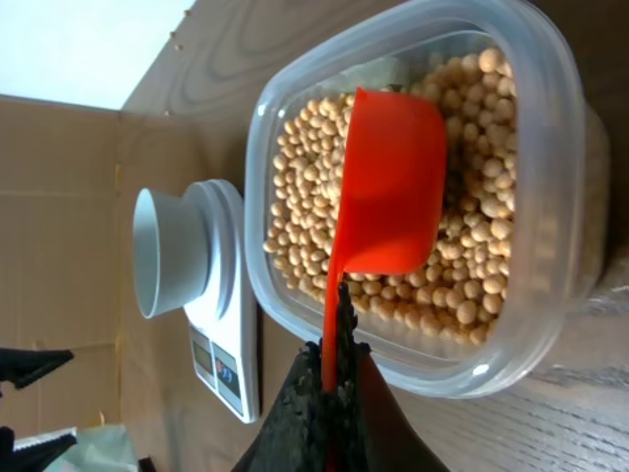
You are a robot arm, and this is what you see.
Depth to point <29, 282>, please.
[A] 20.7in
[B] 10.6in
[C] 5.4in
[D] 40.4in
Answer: [D] 40.4in
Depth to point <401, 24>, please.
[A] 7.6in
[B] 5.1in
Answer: [B] 5.1in
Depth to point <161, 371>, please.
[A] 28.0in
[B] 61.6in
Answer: [A] 28.0in
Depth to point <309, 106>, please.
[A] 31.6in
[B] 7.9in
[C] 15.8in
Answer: [B] 7.9in
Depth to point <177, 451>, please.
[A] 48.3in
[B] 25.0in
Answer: [B] 25.0in
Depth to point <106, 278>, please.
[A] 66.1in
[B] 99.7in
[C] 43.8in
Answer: [C] 43.8in
